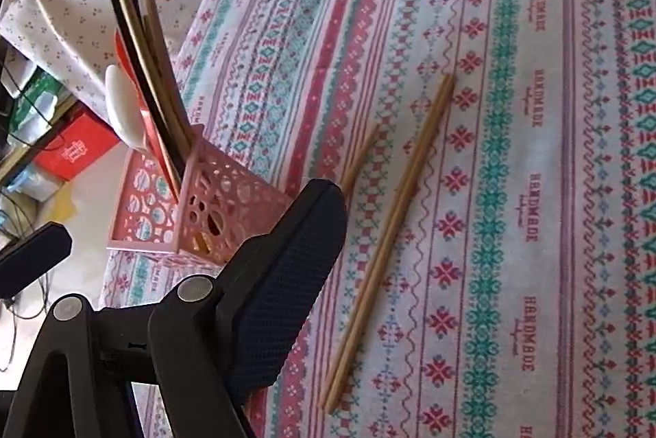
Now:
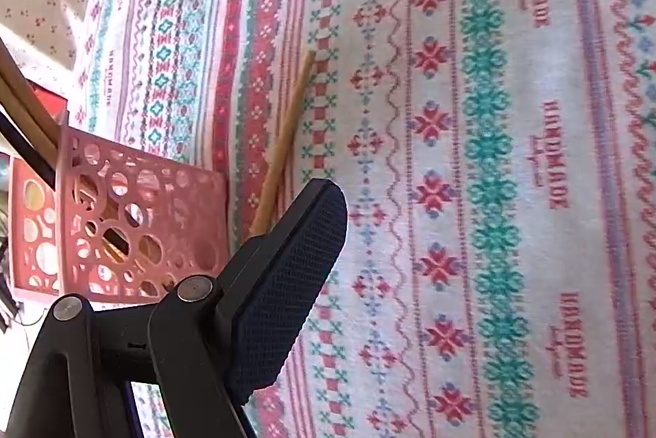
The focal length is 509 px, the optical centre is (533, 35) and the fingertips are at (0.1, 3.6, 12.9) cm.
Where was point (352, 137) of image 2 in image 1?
[398, 184]
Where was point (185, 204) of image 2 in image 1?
[265, 212]
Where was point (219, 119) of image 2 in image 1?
[295, 161]
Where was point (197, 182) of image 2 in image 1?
[275, 200]
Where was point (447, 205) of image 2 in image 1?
[458, 233]
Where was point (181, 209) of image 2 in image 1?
[262, 214]
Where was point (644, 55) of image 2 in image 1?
[600, 150]
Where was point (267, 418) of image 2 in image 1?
[289, 380]
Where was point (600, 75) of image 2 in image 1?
[570, 160]
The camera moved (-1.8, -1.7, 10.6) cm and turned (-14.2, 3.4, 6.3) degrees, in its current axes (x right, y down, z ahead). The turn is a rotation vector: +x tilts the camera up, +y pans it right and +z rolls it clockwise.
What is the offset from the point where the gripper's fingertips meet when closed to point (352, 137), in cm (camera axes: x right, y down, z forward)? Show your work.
Match in image 1: (398, 184)
Lens distortion: too large to triangulate
Depth by eye ≈ 21.0 cm
Right of the camera ≈ -7.9 cm
Down from the camera ≈ 4.5 cm
From the fingertips = (right, down, depth) − fingertips = (-7.9, 4.5, 21.0) − (0.1, 3.6, 12.9) = (-8.0, 0.9, 8.1) cm
Would closing now pinch that exact spot? no
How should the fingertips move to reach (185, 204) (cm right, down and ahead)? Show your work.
Match in image 1: (265, 212)
Lens distortion: large, but it mostly cancels out here
Without the rotation = (265, 212) rotated by (14.2, -3.4, -6.3) degrees = (257, 111)
Shift in y = 111 − 204 = -93 px
Pixels from centre = 111 − 35 = 76 px
Depth = (focal length × move down − pixels from centre × move ahead) / shift = (509 × (-1.7) − 76 × 10.6) / (-93) = (-865.3 − 805.6) / (-93) = -1670.9 / (-93) = 18.0 cm
Right of the camera ≈ -15.7 cm
Down from the camera ≈ 7.6 cm
From the fingertips = (right, down, depth) − fingertips = (-15.7, 7.6, 18.0) − (0.1, 3.6, 12.9) = (-15.8, 4.0, 5.1) cm
Would closing now pinch that exact spot? no
